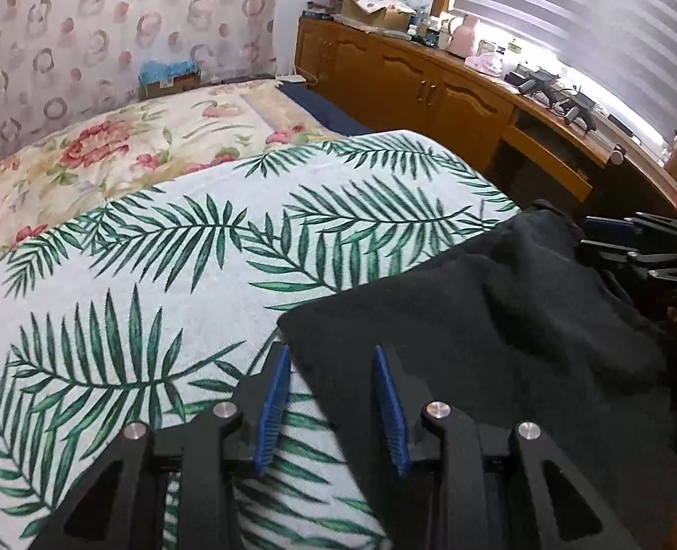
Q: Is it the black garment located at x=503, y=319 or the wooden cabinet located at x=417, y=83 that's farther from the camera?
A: The wooden cabinet.
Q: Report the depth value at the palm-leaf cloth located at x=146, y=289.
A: Approx. 14 centimetres.
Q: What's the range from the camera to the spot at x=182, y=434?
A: Approx. 7 centimetres.
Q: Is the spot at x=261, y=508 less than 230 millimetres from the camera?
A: Yes.
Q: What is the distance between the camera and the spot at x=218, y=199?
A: Approx. 19 centimetres.
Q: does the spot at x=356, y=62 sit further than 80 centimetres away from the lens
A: Yes.
